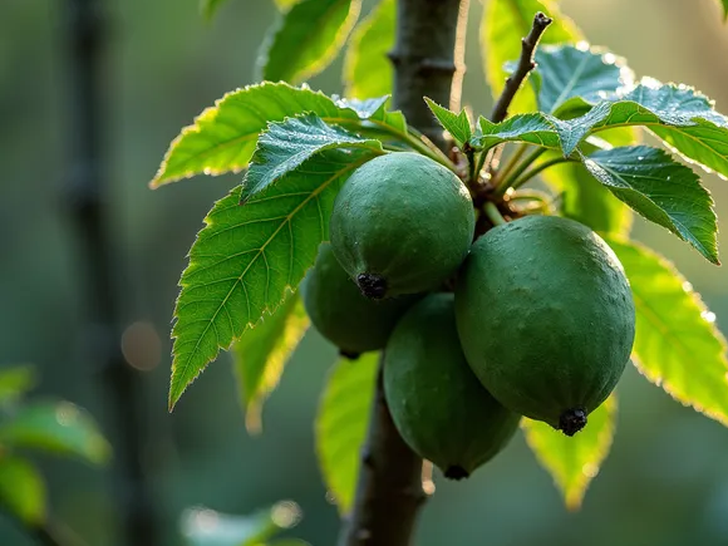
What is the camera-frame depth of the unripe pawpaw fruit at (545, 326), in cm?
88.0
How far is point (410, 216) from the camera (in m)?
0.88
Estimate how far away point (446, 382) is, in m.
0.91
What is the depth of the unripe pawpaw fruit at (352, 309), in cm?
93.3
